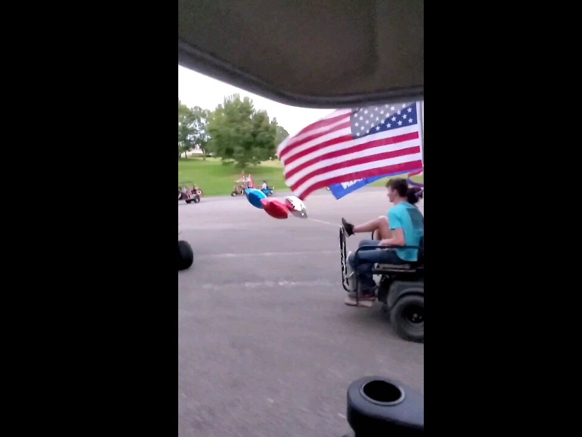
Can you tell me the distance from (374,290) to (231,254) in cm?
383

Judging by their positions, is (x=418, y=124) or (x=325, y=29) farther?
(x=418, y=124)

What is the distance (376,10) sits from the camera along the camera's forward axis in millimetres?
1570

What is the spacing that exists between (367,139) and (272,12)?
136 centimetres

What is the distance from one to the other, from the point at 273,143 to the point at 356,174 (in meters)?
1.30

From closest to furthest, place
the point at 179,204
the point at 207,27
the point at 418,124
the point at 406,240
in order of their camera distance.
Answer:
the point at 179,204 < the point at 207,27 < the point at 418,124 < the point at 406,240

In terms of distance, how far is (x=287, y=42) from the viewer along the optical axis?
66.4 inches

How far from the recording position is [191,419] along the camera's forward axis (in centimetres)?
230

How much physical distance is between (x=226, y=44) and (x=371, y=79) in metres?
0.77

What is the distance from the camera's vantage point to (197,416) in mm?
2330

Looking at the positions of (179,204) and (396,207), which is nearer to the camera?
(179,204)

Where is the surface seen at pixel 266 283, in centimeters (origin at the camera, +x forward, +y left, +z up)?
(527, 29, -77)

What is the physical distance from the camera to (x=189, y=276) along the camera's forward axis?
18.7 feet

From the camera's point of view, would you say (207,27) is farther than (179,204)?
Yes

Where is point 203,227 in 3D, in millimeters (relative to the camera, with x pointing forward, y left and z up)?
(10156, 2009, -216)

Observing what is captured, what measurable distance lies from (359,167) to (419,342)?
1.46 m

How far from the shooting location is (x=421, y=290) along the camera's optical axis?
332 cm

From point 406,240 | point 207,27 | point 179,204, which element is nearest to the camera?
point 179,204

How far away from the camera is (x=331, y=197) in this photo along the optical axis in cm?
316

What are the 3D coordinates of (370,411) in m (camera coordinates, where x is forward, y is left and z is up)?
(1.77, -0.32, -0.78)

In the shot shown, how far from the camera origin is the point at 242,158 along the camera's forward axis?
5.34 feet

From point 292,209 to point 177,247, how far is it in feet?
2.56

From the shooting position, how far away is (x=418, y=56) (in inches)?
74.2
